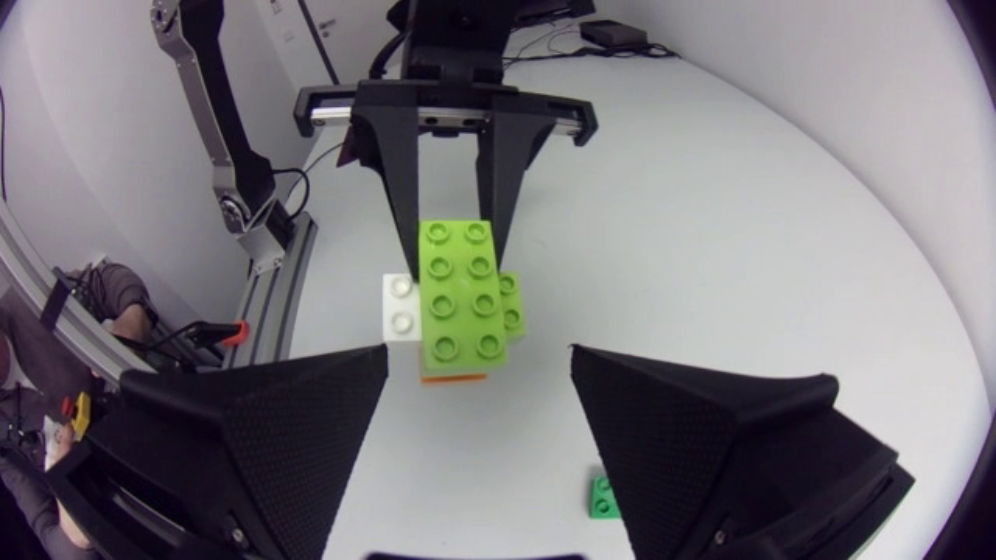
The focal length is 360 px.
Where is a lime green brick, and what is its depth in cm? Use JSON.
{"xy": [464, 339], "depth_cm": 12.7}
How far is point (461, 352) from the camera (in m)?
0.124
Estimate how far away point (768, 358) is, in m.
0.227
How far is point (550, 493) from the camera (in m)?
0.214
